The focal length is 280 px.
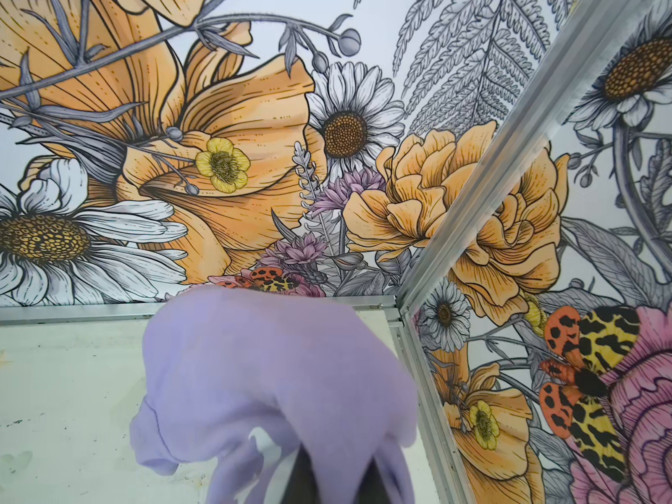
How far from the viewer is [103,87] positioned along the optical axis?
0.856 feet

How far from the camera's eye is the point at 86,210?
0.34 metres

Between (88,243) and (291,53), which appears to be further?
(88,243)

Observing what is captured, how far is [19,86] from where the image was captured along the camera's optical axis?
250mm

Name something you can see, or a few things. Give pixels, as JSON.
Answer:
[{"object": "lavender cloth", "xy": [271, 371]}]

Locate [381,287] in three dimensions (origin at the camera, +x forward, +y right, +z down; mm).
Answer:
(579, 95, 70)

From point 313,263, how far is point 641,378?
1.320 feet

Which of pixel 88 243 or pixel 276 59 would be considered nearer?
pixel 276 59

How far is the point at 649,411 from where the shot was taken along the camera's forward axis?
23.8 cm

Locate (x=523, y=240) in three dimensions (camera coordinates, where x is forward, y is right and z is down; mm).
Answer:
(361, 239, -13)

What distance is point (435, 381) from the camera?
524 mm

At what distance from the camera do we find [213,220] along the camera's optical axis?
1.259ft

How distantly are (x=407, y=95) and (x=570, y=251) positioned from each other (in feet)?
0.78

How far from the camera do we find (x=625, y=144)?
0.870 feet

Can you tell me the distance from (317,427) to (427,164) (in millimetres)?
363

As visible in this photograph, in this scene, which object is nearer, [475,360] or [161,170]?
[161,170]

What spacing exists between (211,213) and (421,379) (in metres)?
0.43

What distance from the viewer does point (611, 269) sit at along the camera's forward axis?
270 millimetres
